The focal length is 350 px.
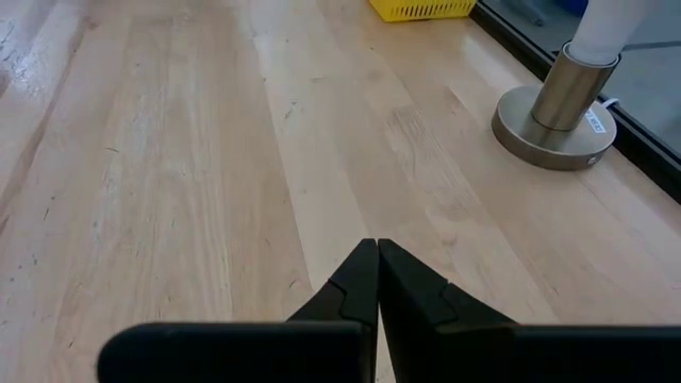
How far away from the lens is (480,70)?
390mm

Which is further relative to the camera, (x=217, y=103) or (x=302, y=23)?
(x=302, y=23)

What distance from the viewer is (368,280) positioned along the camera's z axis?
2.97 inches

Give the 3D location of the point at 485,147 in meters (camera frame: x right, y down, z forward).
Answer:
(0.127, -0.041, 0.305)

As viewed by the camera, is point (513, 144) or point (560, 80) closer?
point (560, 80)

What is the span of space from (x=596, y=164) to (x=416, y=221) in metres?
0.182

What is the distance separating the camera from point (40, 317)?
0.621 feet

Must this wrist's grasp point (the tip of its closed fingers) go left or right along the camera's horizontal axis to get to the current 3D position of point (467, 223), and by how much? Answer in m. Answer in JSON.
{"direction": "right", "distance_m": 0.080}

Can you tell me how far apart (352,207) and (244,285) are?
9.2 cm

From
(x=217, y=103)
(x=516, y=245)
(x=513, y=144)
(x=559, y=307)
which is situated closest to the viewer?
(x=559, y=307)

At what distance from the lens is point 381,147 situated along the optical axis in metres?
0.297

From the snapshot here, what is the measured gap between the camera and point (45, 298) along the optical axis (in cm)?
19.7

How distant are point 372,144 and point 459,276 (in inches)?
5.24

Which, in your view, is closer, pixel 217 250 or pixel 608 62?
pixel 217 250

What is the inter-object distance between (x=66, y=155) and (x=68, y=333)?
5.99 inches

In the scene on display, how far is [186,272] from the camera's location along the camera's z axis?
0.212m

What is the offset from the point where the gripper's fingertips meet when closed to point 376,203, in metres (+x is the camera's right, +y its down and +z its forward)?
(0.015, -0.011, 0.147)

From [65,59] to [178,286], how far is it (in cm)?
31.4

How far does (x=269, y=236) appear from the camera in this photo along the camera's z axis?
232 millimetres

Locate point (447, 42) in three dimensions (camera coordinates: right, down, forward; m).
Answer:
(0.133, -0.191, 0.432)

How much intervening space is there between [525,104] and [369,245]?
28.4cm

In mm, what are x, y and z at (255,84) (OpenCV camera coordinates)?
(-87, -110, 347)

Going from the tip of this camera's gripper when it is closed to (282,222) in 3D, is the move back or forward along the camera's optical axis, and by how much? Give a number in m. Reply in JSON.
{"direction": "forward", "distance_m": 0.131}

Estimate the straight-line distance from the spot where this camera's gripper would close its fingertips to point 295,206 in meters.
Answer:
0.148

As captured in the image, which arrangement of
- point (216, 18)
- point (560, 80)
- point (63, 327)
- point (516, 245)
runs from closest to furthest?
point (63, 327) → point (516, 245) → point (560, 80) → point (216, 18)

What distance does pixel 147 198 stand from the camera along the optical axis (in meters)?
0.247

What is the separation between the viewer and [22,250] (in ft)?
0.705
